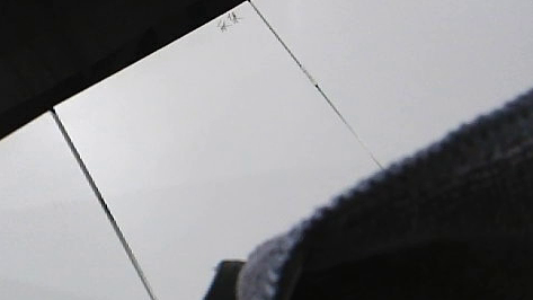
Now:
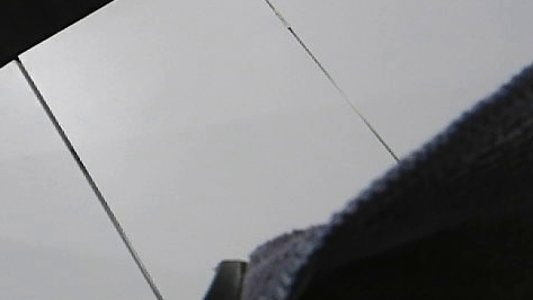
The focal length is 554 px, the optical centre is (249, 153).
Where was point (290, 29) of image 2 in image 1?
[317, 87]
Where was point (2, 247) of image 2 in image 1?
[28, 294]
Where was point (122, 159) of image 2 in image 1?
[148, 210]
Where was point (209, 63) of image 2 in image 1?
[236, 118]
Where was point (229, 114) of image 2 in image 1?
[254, 168]
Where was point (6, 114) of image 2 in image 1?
[39, 162]
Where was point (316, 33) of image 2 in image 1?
[341, 91]
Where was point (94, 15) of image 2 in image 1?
[127, 68]
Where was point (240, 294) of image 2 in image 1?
on the gripper
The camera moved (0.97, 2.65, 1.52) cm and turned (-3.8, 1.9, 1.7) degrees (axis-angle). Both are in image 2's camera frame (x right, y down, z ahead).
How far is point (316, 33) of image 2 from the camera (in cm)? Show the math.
Match in image 1: (341, 91)
Lens distortion: small
Corrected for the turn = (341, 91) rotated by (3.8, -1.9, -1.7) degrees = (321, 51)
Parallax in y = 51 - 33 = 18 px
Pixels from centre = 51 - 153 = -102 px
Depth = (focal length · move down - pixels from centre · move ahead) / parallax = (554 · 2.65 - (-102) · 1.52) / 18 = (1468.1 - (-155.04)) / 18 = 1623.14 / 18 = 90.2 cm
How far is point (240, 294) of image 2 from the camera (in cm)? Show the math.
Match in image 1: it moves with the camera, so can't triangulate
Estimated depth ≈ 9.9 cm
